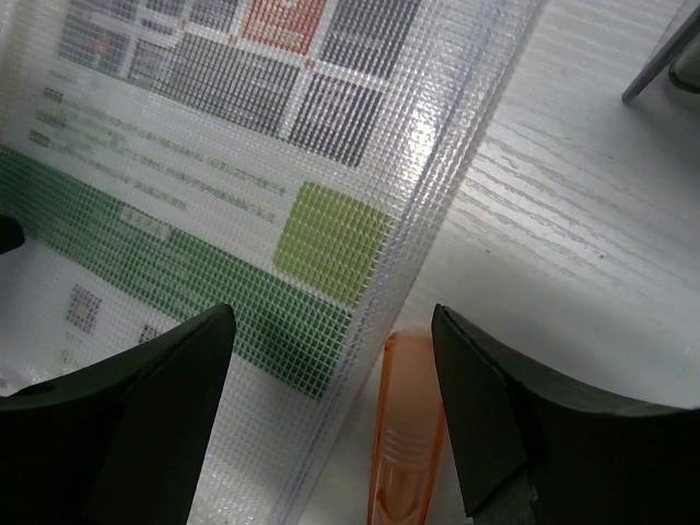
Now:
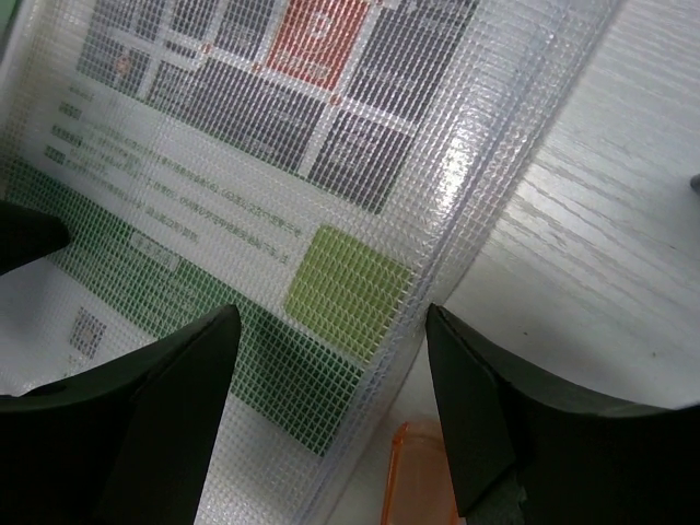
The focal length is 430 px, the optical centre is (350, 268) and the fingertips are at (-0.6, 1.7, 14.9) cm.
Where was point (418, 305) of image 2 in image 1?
[400, 246]
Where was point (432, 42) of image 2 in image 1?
[396, 3]
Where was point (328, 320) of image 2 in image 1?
[318, 269]
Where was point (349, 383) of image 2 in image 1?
[341, 325]
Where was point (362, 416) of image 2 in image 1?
[355, 355]
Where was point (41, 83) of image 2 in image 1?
[22, 69]
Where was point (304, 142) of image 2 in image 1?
[283, 106]
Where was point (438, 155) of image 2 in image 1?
[409, 108]
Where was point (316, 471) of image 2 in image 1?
[315, 412]
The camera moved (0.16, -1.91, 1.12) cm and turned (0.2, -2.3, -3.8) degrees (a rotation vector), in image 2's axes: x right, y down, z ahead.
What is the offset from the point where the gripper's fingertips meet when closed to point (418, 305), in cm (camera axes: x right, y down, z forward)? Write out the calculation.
Same point in image 1: (400, 246)
Lens distortion: small
With the camera's turn undone = (400, 246) rotated by (-0.2, 2.3, 3.8) degrees = (419, 251)
Disparity in y = 251 - 305 = -54 px
Pixels from centre = 251 - 268 = -17 px
Depth = (focal length * move down - pixels from centre * move ahead) / disparity = (430 * (-1.91) - (-17) * 1.12) / (-54) = (-821.3 - (-19.04)) / (-54) = -802.26 / (-54) = 14.9 cm
Right of the camera = (x - centre x) * depth / focal length = (418 - 350) * 14.9 / 430 = 2.4 cm
Down from the camera = (y - centre y) * depth / focal length = (305 - 268) * 14.9 / 430 = 1.3 cm
From the fingertips = (right, down, depth) - fingertips = (2.4, 1.3, 14.9) - (-0.6, 1.7, 14.9) = (3.0, -0.4, 0.0) cm
Would the fingertips close on that exact spot? maybe
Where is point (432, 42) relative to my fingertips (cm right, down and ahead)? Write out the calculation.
Same point in image 1: (396, 3)
Lens distortion: small
With the camera's turn undone = (396, 3) rotated by (-0.2, 2.3, 3.8) degrees = (431, 8)
Disparity in y = 8 - 42 = -34 px
Pixels from centre = 8 - 268 = -260 px
Depth = (focal length * move down - pixels from centre * move ahead) / disparity = (430 * (-1.91) - (-260) * 1.12) / (-34) = (-821.3 - (-291.2)) / (-34) = -530.1 / (-34) = 15.6 cm
Right of the camera = (x - centre x) * depth / focal length = (432 - 350) * 15.6 / 430 = 3.0 cm
Down from the camera = (y - centre y) * depth / focal length = (42 - 268) * 15.6 / 430 = -8.2 cm
From the fingertips = (right, down, depth) - fingertips = (3.0, -8.2, 15.6) - (-0.6, 1.7, 14.9) = (3.6, -9.9, 0.7) cm
Would the fingertips close on that exact spot? no
